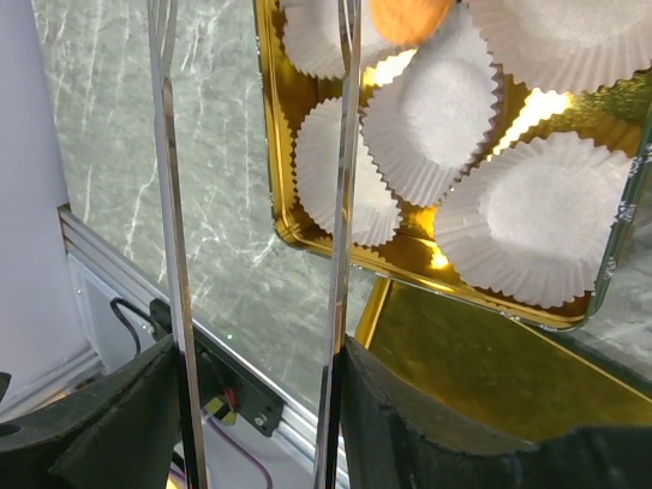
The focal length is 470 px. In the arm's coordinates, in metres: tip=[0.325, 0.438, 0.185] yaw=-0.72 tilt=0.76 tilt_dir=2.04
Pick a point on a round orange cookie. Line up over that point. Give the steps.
Round orange cookie: pixel (402, 21)
Going straight down, the gripper lands at: (449, 204)
Gap right in the image: about -0.037 m
Gap up in the image: about 0.077 m
Image right, in the arm's axes = (cos(yaw), sin(yaw)) = (cos(-0.72), sin(-0.72)) = (0.752, -0.659)
Image up, in the arm's axes = (-sin(yaw), cos(yaw)) = (0.659, 0.752)
Move = gap right * image right + gap up * image up = -0.037 * (0.752, -0.659) + 0.077 * (0.659, 0.752) = (0.023, 0.082) m
Target = tip + move = (0.325, 0.438) + (0.023, 0.082) = (0.348, 0.520) m
Distance to move = sqrt(0.023^2 + 0.082^2) = 0.085 m
Lined up to begin with (within 0.02 m)? 0.085 >= 0.02, so no
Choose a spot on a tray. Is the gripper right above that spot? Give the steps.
Tray: pixel (612, 114)
Going straight down, the gripper lands at: (449, 204)
Gap right in the image: about 0.051 m
Gap up in the image: about 0.049 m
Image right, in the arm's axes = (cos(yaw), sin(yaw)) = (cos(-0.72), sin(-0.72)) = (0.752, -0.659)
Image up, in the arm's axes = (-sin(yaw), cos(yaw)) = (0.659, 0.752)
Move = gap right * image right + gap up * image up = 0.051 * (0.752, -0.659) + 0.049 * (0.659, 0.752) = (0.071, 0.003) m
Target = tip + move = (0.325, 0.438) + (0.071, 0.003) = (0.396, 0.441) m
Distance to move = sqrt(0.071^2 + 0.003^2) = 0.071 m
Lined up (within 0.02 m)? 0.071 >= 0.02, so no
